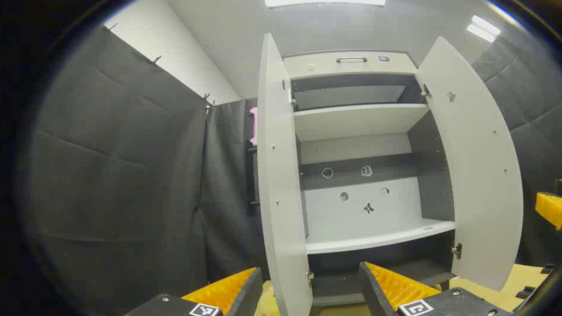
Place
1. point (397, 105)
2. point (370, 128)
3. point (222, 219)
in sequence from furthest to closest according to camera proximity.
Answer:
point (222, 219) → point (370, 128) → point (397, 105)

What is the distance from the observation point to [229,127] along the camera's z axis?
1038 mm

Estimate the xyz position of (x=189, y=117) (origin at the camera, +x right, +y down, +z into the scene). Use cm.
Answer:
(-64.6, -33.0, 119.4)

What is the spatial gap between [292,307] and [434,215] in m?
0.580

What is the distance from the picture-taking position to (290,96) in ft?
1.906

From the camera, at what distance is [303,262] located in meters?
0.419

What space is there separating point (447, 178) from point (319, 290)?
60.8 centimetres

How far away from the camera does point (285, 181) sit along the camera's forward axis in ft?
1.261

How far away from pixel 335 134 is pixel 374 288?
2.314ft

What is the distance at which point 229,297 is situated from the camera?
0.092 meters

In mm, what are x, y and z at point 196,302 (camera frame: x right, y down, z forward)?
(-58, 99, 76)

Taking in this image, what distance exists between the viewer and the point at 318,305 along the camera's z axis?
41.6 centimetres

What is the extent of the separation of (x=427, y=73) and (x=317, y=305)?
974mm

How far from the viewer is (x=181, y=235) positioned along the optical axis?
817 mm

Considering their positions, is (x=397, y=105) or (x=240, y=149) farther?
(x=240, y=149)

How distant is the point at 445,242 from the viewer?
0.382 metres

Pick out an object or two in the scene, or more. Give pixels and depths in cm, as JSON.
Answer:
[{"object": "white shoe cabinet", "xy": [351, 65], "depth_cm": 60.4}]

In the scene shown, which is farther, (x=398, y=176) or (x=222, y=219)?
(x=222, y=219)
